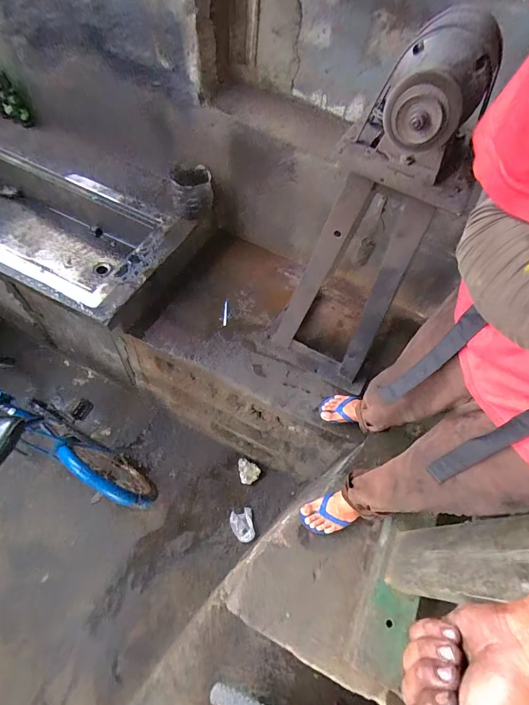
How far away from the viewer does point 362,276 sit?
1585 millimetres

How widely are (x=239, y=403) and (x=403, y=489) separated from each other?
89.2cm

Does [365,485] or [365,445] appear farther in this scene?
[365,445]

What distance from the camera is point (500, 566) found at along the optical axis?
0.624 meters

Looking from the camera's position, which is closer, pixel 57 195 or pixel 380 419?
pixel 380 419

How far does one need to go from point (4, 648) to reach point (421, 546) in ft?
6.280

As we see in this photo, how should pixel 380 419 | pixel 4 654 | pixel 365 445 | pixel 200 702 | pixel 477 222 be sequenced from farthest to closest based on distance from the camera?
pixel 4 654 → pixel 200 702 → pixel 365 445 → pixel 380 419 → pixel 477 222

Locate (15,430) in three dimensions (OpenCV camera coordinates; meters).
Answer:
(-0.875, 0.274, 1.262)

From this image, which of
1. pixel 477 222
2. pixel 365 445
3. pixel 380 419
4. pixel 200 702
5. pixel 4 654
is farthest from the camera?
pixel 4 654

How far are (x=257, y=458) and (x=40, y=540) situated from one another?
1.163 m

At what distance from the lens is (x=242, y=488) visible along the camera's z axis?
2.012 meters

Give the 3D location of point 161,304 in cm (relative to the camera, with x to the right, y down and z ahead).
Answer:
(-44.0, -20.4, 153.2)

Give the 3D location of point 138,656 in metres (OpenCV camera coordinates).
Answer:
(-0.575, 1.386, 1.639)

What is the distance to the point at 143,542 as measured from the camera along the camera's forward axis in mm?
1853

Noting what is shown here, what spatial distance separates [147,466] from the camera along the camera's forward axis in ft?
6.515

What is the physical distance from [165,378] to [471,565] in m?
1.324

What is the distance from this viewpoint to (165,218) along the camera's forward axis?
1627mm

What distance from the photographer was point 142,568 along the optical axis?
181.1cm

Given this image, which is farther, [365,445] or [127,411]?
[127,411]

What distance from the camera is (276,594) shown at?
1.034 metres

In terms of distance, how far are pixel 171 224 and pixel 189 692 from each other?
75.96 inches

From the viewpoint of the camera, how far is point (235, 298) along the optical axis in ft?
5.715

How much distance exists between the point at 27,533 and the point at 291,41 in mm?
2441
